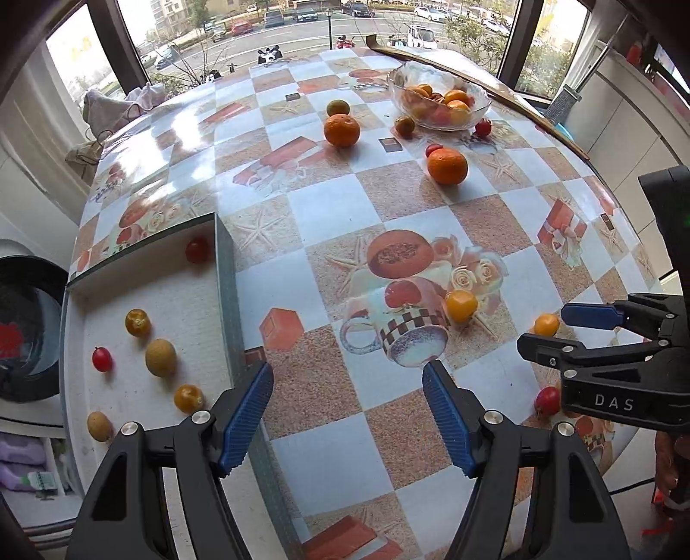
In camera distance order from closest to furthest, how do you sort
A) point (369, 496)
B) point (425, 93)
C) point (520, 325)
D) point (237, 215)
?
point (369, 496)
point (520, 325)
point (237, 215)
point (425, 93)

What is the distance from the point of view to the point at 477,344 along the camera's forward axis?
17.4 centimetres

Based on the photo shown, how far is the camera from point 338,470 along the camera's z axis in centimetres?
14.6

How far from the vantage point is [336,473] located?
0.145m

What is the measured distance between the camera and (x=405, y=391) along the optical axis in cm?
16.5

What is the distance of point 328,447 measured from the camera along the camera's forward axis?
5.99 inches

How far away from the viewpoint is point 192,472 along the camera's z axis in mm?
48

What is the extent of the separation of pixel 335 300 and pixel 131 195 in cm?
30.6

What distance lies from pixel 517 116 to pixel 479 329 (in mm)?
370

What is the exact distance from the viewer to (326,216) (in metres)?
0.213

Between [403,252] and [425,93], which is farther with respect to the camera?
[425,93]

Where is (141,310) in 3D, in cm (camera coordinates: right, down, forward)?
(-16.7, 1.3, 16.7)

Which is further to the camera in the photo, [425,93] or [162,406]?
[425,93]

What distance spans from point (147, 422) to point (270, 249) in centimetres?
17.7

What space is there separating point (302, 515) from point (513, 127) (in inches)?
19.59

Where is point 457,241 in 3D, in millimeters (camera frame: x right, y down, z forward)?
(91, -44, 204)

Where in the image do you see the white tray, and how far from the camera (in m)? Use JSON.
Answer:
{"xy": [227, 302], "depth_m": 0.161}

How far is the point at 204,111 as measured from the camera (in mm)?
298

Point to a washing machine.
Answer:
(26,328)
